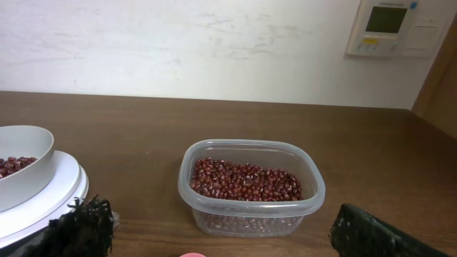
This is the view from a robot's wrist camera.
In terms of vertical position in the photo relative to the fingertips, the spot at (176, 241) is further down.
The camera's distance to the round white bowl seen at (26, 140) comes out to 29.8 cm.
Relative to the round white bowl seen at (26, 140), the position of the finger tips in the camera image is lower.
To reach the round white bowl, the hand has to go left.
